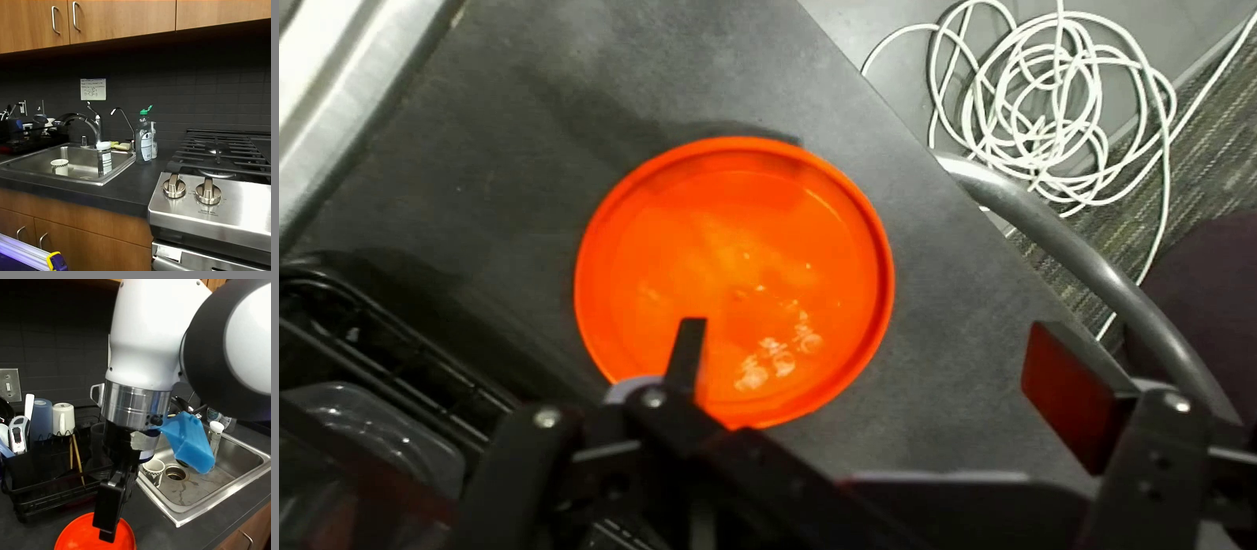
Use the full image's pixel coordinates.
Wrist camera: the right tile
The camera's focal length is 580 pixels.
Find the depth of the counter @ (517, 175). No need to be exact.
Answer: 26 centimetres
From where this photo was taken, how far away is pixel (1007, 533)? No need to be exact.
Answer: 8 centimetres
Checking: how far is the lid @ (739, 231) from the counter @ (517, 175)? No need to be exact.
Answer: 10 centimetres
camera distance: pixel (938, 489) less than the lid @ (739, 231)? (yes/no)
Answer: Yes
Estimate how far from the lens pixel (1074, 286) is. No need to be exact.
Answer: 136 centimetres
